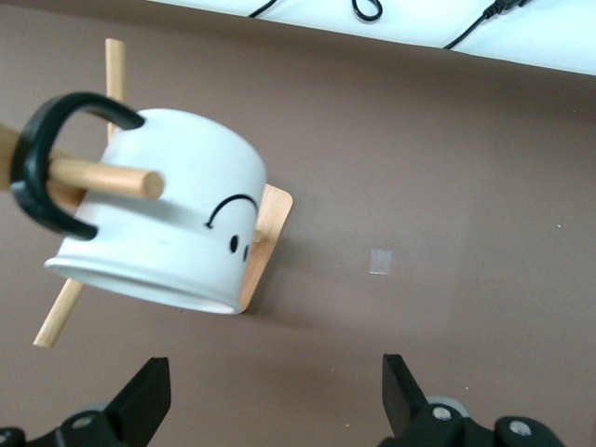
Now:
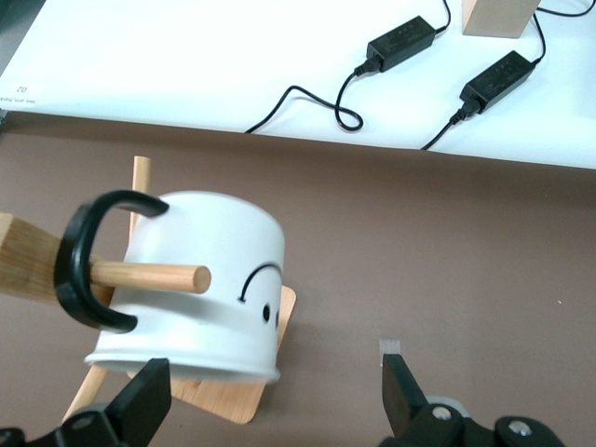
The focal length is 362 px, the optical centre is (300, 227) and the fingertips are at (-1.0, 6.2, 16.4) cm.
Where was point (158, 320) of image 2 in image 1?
[120, 232]
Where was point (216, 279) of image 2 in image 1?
[184, 199]
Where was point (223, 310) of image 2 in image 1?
[189, 232]
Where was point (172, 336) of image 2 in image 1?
[133, 251]
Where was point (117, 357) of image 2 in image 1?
[78, 263]
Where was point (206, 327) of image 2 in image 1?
[169, 245]
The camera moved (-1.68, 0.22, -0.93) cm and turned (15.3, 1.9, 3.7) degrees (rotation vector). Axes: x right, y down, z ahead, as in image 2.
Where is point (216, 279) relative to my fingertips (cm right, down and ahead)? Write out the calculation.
Same point in image 1: (184, 199)
Lens distortion: small
Without the rotation = (184, 199) rotated by (-15.3, -1.9, -3.7) degrees = (170, 305)
Parallax in x = 170 - 216 = -46 px
Pixels from centre = 170 - 300 = -130 px
Depth = (focal length × move right - pixels from centre × move ahead) / parallax = (362 × (-1.68) - (-130) × (-0.93)) / (-46) = (-608.16 - 120.9) / (-46) = -729.06 / (-46) = 15.8 cm
Right of the camera = (x - centre x) × depth / focal length = (216 - 300) × 15.8 / 362 = -3.7 cm
Down from the camera = (y - centre y) × depth / focal length = (279 - 227) × 15.8 / 362 = 2.3 cm
From the fingertips = (right, down, depth) - fingertips = (-3.7, 2.3, 15.8) - (-1.0, 6.2, 16.4) = (-2.7, -3.9, -0.6) cm
Is that point where the fingertips would close? no
